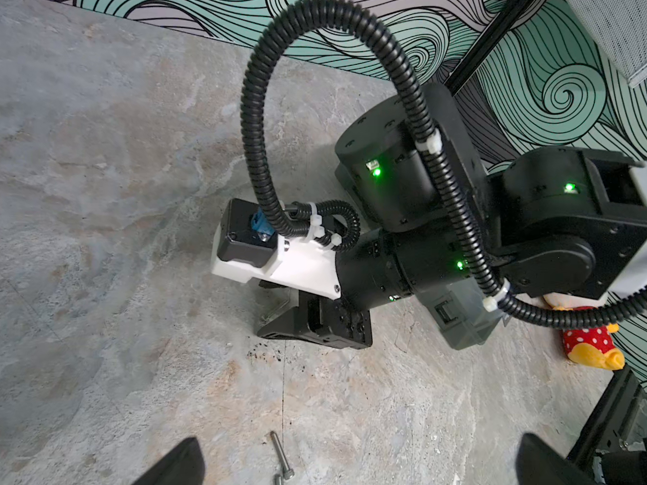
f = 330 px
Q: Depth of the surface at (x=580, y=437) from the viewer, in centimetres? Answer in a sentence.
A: Judging by eye, the surface at (x=580, y=437) is 44.8 cm from the camera.
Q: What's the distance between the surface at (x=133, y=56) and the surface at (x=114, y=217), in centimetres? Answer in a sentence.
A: In the real scene, the surface at (x=133, y=56) and the surface at (x=114, y=217) are separated by 21.4 cm, point to point.
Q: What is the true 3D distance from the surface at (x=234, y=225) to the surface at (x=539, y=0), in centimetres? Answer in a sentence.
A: The estimated distance from the surface at (x=539, y=0) to the surface at (x=234, y=225) is 82.8 cm.
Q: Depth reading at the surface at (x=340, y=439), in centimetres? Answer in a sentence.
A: Relative to the camera, the surface at (x=340, y=439) sits at a depth of 30.3 cm.
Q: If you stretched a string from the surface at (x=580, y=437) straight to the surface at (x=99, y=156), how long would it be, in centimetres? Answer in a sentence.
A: distance from the surface at (x=580, y=437) to the surface at (x=99, y=156) is roughly 71.1 cm
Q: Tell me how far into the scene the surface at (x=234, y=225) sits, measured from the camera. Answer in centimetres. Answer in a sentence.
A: In this image, the depth of the surface at (x=234, y=225) is roughly 21.5 cm.
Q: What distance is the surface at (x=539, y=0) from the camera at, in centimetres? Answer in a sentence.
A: The surface at (x=539, y=0) is at a depth of 66.5 cm.
